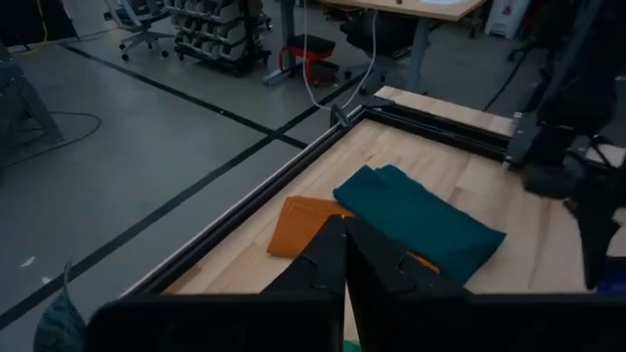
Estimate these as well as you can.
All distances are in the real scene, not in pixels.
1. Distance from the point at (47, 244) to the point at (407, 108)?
Approximately 1.81 m
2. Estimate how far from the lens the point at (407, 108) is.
Approximately 0.76 m
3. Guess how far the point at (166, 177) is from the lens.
Approximately 1.94 m
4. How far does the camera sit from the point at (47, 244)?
Approximately 1.55 m
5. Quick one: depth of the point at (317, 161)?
Approximately 0.63 m
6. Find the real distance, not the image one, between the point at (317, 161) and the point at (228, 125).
Approximately 1.92 m
